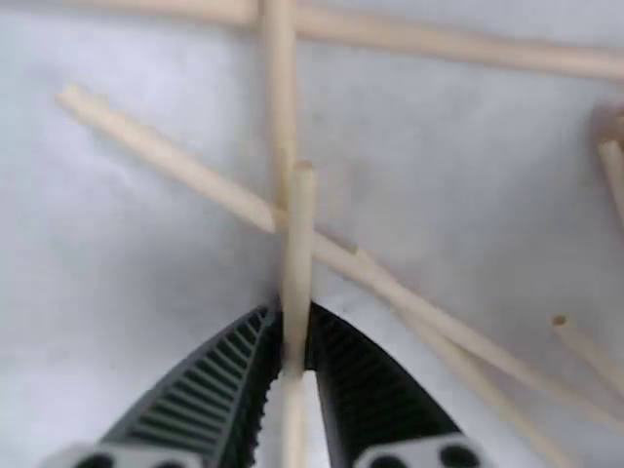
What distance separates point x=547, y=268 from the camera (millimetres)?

123 mm

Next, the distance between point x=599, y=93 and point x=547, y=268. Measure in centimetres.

4.8 cm

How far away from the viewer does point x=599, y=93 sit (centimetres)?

10.0 cm

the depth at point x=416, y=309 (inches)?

5.0 in

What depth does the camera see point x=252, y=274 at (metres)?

0.123 m

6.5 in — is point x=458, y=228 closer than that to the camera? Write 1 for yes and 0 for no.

1

